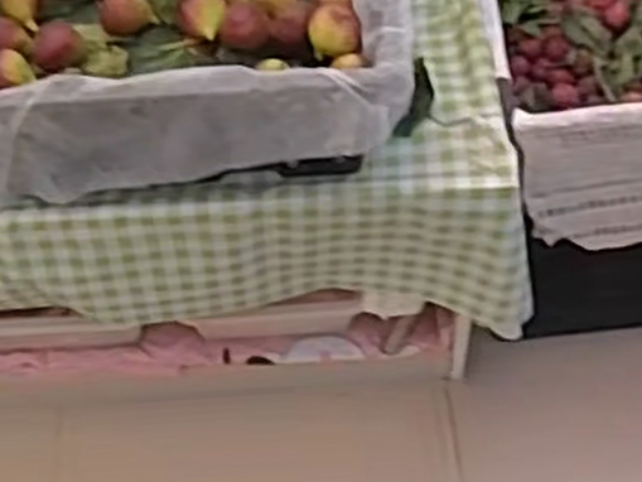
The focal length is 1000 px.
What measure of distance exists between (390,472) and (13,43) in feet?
2.70

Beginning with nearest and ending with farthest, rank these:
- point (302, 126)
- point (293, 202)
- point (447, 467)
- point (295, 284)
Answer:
point (302, 126) < point (293, 202) < point (295, 284) < point (447, 467)

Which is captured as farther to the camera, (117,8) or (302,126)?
(117,8)

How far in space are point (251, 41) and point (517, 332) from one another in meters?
0.50

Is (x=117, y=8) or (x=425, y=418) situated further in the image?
(x=425, y=418)

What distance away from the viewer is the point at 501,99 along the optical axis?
113.8 cm

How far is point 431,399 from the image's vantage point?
1515 mm

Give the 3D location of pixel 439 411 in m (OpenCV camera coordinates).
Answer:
(0.177, 0.255, 1.514)

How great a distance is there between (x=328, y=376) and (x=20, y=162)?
651 millimetres

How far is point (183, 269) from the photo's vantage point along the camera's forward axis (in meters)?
1.17

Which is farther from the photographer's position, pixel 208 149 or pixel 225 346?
pixel 225 346

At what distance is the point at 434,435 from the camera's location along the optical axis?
4.932ft

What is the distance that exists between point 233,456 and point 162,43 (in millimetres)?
679

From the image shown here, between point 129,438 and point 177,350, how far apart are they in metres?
0.15

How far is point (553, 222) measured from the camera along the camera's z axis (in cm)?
123.7

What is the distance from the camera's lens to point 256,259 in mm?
1169

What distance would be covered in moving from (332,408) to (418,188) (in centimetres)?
54.2

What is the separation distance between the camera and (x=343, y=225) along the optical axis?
1123 mm

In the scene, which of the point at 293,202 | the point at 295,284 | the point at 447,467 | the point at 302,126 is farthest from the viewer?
the point at 447,467

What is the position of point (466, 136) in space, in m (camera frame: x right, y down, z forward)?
(0.161, -0.116, 1.116)

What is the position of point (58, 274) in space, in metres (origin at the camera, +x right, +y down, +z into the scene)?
(-0.306, 0.039, 1.162)

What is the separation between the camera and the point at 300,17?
3.473ft

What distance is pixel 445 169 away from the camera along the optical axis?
109.8 cm
